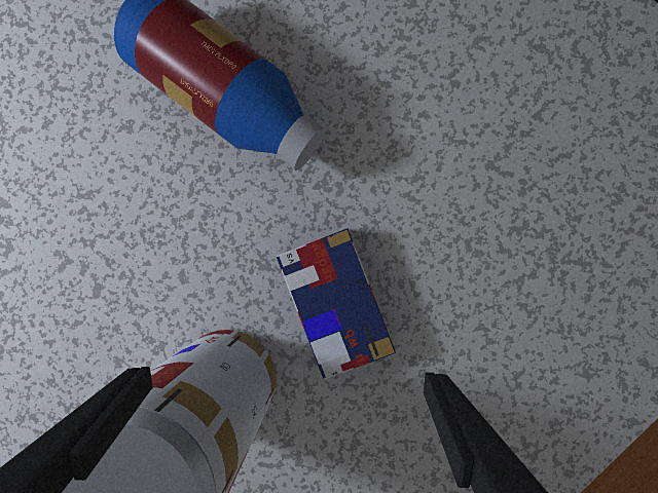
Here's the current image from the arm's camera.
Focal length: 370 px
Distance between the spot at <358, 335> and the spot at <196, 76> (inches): 6.8
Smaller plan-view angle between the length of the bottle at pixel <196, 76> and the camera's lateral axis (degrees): 38
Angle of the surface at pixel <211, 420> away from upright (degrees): 0
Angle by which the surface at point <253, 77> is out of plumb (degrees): 70
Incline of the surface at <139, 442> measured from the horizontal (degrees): 0
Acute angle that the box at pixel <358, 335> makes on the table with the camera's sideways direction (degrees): 69
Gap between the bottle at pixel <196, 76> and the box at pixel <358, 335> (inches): 1.7
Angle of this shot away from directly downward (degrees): 3
